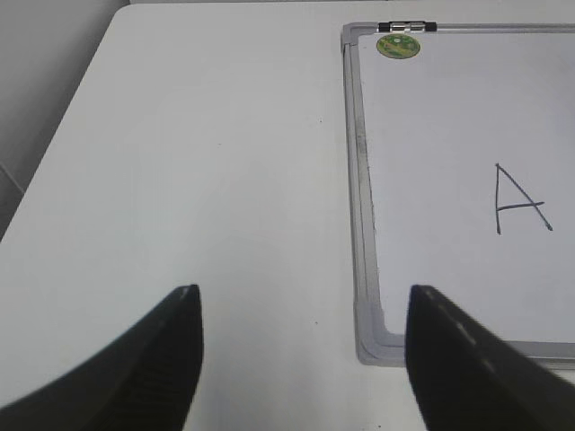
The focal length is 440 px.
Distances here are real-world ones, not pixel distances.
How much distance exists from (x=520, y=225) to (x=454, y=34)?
12.38 inches

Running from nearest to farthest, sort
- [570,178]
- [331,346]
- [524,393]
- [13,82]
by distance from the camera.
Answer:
[524,393] < [331,346] < [570,178] < [13,82]

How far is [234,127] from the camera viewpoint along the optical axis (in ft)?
1.67

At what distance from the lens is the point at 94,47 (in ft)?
2.18

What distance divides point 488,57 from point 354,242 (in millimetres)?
336

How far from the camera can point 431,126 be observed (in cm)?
49.2

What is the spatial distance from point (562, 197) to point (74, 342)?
453mm

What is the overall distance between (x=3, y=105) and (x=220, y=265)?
326 millimetres

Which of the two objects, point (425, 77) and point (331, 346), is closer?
point (331, 346)

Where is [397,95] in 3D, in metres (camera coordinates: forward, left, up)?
(0.526, -0.131, 0.125)

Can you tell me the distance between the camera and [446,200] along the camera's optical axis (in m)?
0.43

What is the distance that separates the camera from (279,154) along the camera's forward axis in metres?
0.48

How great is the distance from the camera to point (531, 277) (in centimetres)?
37.4

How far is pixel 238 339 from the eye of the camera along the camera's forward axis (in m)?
0.35

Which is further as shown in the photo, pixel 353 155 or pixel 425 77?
pixel 425 77

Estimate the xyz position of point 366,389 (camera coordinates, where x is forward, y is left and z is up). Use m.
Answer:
(0.328, -0.058, -0.139)

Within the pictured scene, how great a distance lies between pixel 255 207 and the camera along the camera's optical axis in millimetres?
435

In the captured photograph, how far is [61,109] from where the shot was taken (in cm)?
59.9

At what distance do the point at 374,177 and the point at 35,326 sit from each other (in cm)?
33.2

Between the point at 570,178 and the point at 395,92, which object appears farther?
the point at 395,92

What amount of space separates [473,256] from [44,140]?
0.52 m

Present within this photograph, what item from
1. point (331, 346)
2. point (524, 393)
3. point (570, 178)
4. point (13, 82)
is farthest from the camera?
point (13, 82)

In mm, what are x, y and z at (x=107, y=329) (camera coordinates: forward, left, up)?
(363, 147, -105)
